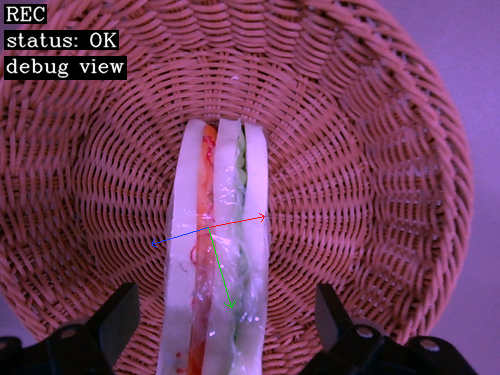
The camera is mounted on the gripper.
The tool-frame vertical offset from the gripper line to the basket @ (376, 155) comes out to 7 cm up.
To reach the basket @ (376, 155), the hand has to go right.
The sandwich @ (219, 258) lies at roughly 14 cm from the camera.
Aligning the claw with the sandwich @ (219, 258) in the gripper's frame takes 0 cm to the left and 2 cm up.
